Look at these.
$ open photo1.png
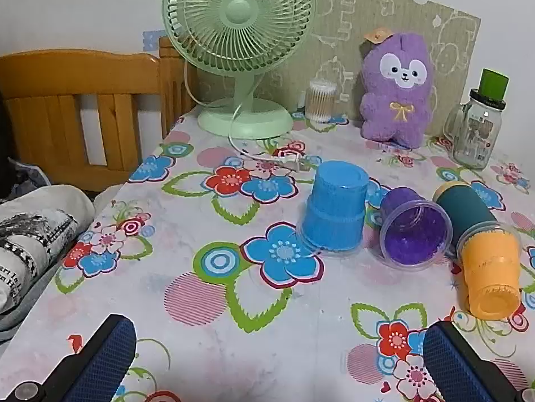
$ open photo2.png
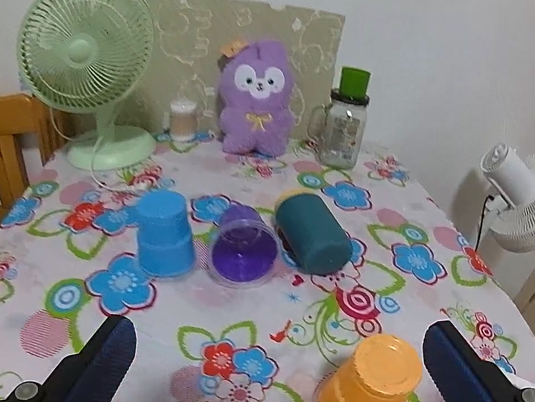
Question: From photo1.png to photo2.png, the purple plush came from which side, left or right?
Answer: right

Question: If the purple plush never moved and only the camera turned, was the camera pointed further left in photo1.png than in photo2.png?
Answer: yes

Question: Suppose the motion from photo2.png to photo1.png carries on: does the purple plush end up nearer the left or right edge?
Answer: right

